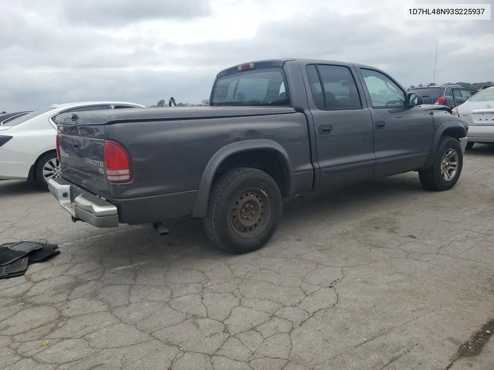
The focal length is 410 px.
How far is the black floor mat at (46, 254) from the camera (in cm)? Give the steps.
Edges: (28, 262), (60, 251)
Actual size ~ 34.0 cm
Size in the image = sqrt((60 - 28)**2 + (262 - 251)**2) = 34 px
Depth = focal length * actual size / size in the image = 410 * 34.0 / 34 = 410.0 cm
